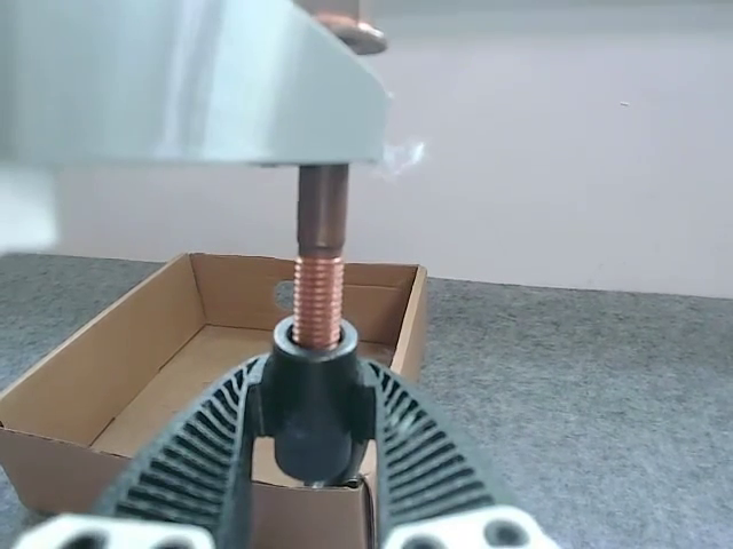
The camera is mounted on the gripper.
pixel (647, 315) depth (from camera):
40.4 cm
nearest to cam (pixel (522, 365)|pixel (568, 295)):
pixel (522, 365)
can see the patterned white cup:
no
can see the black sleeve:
yes
